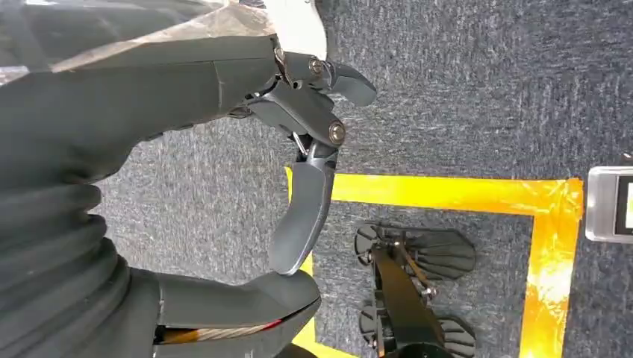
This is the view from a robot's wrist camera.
Question: Please report the distance between the lens and pixel 522,312. (in m) Format: JSON
Answer: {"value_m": 0.573}

Question: Range to pixel 594,198, in m? Format: JSON
Answer: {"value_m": 0.499}

Question: I need to know which is nearer the camera, pixel 572,19 or pixel 432,322. Format: JSON
Answer: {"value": "pixel 432,322"}

Question: From this vantage point, how far off is pixel 521,161, in m? Format: JSON
Answer: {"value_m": 0.540}

Question: Please tell me the depth of pixel 371,200 as seen from the camera. (in m) Format: JSON
Answer: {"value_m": 0.677}

